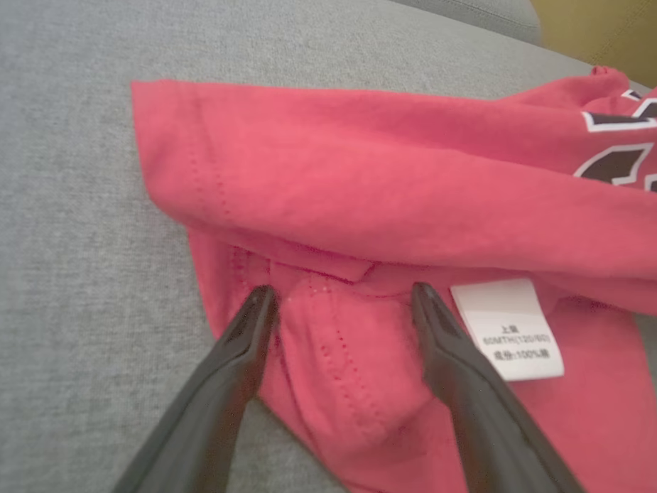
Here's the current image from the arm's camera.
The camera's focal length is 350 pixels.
In this image, the depth of the surface at 209,174 is roughly 9 cm.
In this image, the depth of the surface at 235,51 is roughly 17 cm.
In this image, the depth of the surface at 401,27 is roughly 25 cm.
In this image, the depth of the surface at 611,137 is roughly 12 cm.
In this image, the depth of the surface at 623,228 is roughly 10 cm.
